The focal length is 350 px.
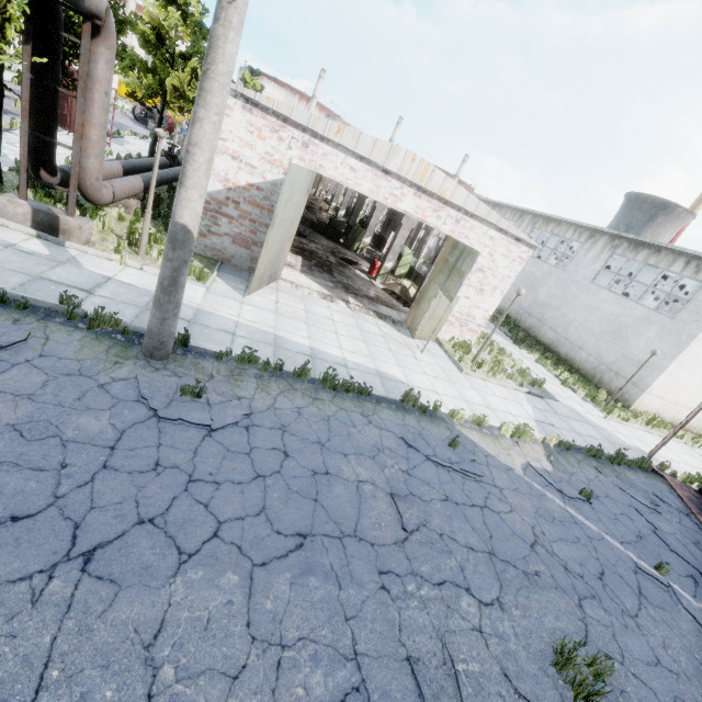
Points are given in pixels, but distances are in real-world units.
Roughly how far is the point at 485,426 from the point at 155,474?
27.2 feet

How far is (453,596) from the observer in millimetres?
4895

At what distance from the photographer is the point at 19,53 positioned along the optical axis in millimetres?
7695

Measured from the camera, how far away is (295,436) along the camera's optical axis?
6.34 metres

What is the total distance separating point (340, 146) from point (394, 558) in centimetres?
1145

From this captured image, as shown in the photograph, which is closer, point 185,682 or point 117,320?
point 185,682

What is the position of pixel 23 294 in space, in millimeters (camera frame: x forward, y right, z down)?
(6328, -5903, -1018)

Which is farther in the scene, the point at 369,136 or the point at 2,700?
the point at 369,136

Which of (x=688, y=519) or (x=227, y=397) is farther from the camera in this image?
(x=688, y=519)

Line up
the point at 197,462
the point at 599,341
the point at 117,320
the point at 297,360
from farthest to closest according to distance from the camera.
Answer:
the point at 599,341 > the point at 297,360 > the point at 117,320 > the point at 197,462

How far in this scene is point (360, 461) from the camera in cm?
648

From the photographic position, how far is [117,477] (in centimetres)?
436

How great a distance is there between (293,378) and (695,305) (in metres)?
20.2

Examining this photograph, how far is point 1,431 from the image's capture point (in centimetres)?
425

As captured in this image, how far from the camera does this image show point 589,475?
32.8 feet

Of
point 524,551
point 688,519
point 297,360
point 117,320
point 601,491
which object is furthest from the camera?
point 688,519

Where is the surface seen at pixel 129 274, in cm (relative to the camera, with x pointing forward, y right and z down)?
(887, -558, -193)

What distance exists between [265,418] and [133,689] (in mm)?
3843

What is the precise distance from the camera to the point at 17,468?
3.97 m

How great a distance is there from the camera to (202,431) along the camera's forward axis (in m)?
5.54

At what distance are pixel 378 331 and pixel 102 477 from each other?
388 inches

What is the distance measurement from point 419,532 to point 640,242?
23142mm

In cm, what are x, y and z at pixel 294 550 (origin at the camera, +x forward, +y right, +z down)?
(451, -73, 256)
